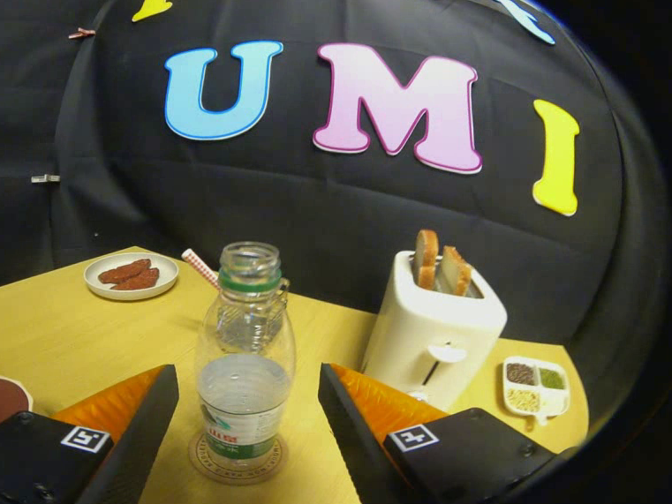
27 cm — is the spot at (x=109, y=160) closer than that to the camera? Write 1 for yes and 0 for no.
0
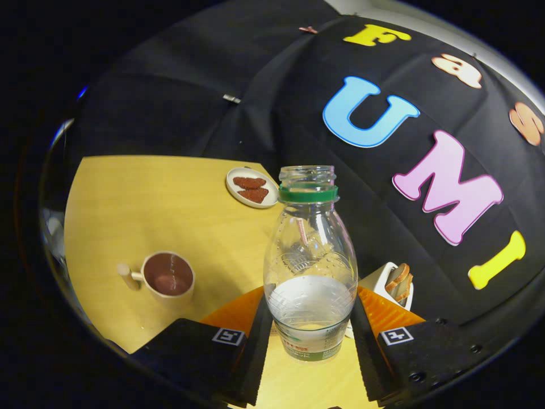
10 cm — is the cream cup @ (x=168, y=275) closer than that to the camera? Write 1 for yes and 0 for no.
0
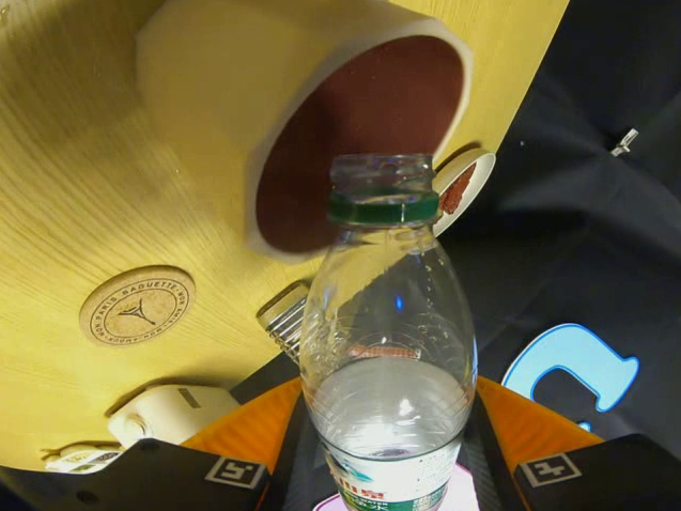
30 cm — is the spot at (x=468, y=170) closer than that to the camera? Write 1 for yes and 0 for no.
0
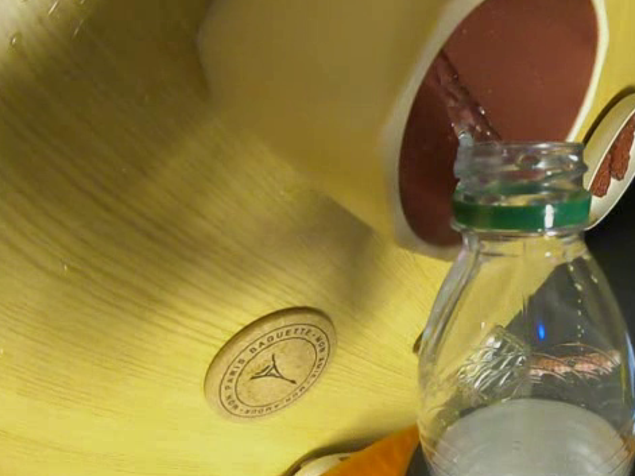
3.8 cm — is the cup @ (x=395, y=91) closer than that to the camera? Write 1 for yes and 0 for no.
0
